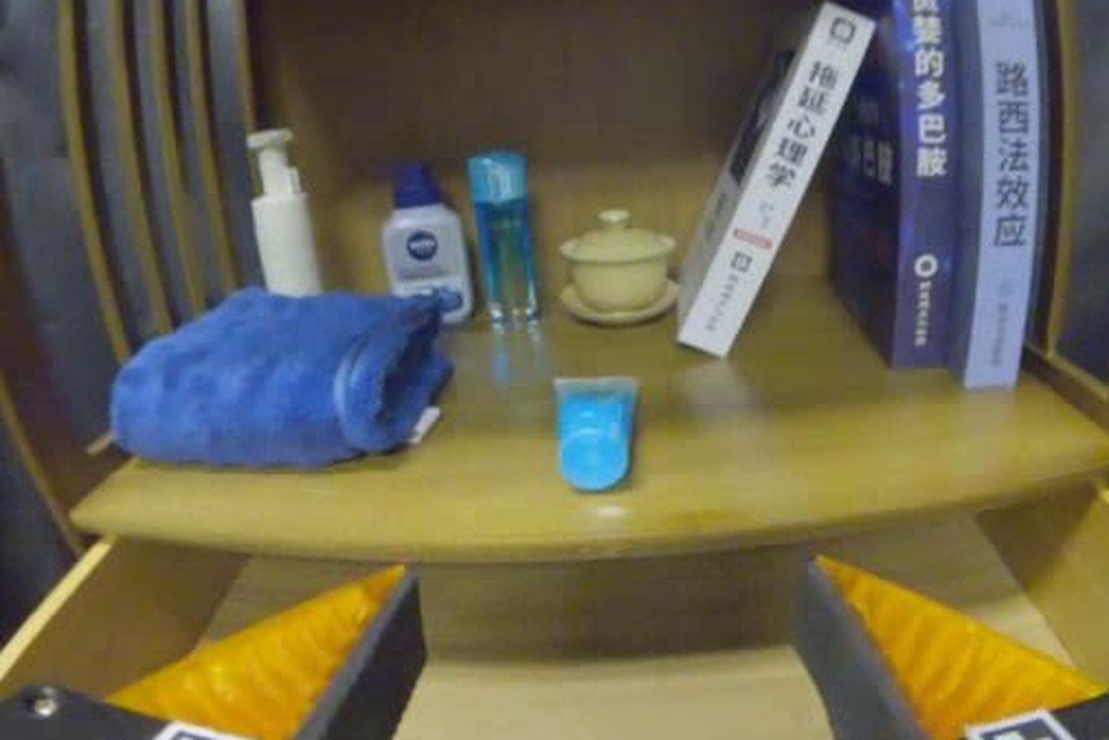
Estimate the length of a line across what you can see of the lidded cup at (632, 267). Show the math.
True span ≈ 7.5 cm
Opposite edges: (565, 267), (673, 267)
Apparent span = 673 - 565 = 108 px
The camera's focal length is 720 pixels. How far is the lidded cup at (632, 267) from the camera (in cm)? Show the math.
Distance from the camera = focal length · true span / apparent span = 720 · 7.5 / 108 = 50.0 cm
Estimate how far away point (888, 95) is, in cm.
36.9
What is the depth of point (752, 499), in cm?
29.5
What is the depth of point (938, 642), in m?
0.104
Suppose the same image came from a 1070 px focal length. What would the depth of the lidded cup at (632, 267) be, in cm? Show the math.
Distance from the camera = focal length · true span / apparent span = 1070 · 7.5 / 108 = 74.3 cm
